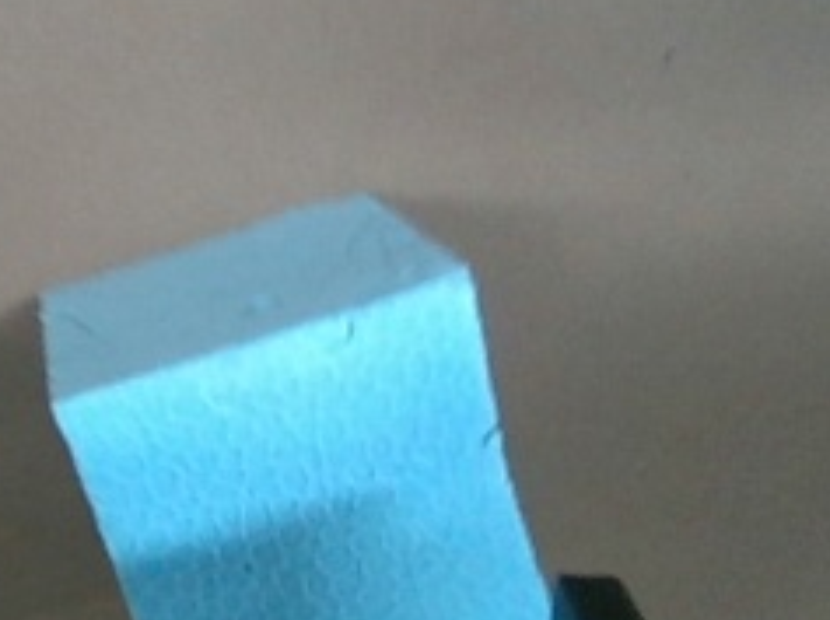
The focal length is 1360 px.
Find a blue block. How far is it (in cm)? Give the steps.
Location: (271, 390)
Edge pixels: (105, 543), (494, 413)
Size in the image = √((494 − 105)² + (543 − 413)²) = 410 px
Physical size ≈ 5.4 cm
Depth = focal length × physical size / size in the image = 1360 × 5.4 / 410 = 17.9 cm
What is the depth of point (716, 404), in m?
0.249
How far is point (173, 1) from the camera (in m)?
0.225
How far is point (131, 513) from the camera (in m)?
0.175
